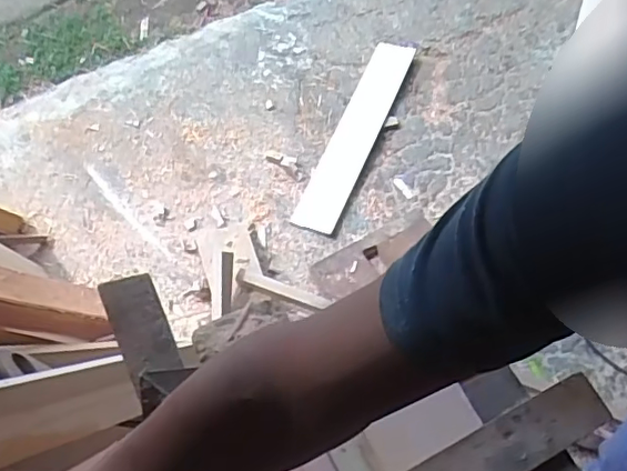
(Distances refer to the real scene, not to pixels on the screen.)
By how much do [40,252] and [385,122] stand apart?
912 mm

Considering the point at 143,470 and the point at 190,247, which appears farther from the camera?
the point at 190,247

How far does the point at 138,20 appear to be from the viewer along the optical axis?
200.5 centimetres

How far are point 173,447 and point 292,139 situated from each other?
1359 millimetres

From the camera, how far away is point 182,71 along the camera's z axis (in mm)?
1782

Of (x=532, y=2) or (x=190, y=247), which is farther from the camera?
(x=532, y=2)

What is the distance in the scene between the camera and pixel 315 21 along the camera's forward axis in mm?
1873

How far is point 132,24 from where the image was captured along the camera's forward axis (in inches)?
78.38

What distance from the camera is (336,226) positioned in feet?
5.072

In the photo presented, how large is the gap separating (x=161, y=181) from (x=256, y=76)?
417mm

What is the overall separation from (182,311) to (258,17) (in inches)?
36.39

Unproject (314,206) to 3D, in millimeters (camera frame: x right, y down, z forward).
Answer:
(3, -73, 1582)

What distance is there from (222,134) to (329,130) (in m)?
0.282

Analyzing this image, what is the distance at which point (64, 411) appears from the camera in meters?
0.883

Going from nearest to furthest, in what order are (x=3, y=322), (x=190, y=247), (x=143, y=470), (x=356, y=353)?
(x=356, y=353) → (x=143, y=470) → (x=3, y=322) → (x=190, y=247)

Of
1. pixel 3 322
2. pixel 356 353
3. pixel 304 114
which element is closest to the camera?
pixel 356 353

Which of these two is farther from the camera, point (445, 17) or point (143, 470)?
point (445, 17)

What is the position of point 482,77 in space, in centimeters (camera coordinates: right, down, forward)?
(47.0, -44.0, 177.0)

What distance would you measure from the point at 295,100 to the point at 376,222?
42.1cm

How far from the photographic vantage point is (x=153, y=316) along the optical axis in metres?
0.708

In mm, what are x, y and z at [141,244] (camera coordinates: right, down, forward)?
(-407, 22, 1525)

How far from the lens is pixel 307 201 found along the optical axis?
1589 millimetres

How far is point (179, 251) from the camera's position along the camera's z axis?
151.7cm
